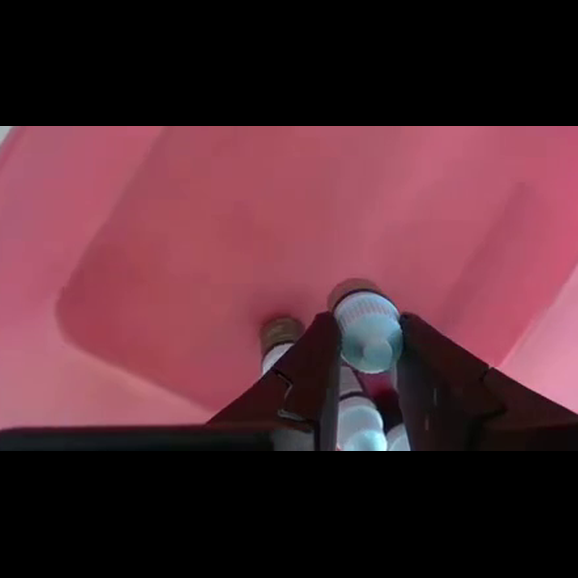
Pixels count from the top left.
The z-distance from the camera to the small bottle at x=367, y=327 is 96 mm.
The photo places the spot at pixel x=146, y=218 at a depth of 149 mm.
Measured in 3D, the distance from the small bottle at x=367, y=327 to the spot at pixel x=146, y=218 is 90 mm.
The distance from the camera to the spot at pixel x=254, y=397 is 66 mm.
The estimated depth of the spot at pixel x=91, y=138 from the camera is 139 mm.
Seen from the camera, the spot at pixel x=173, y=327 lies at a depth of 161 mm.
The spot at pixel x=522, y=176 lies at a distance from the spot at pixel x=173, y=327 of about 146 mm.
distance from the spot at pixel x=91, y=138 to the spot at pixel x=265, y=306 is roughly 80 mm
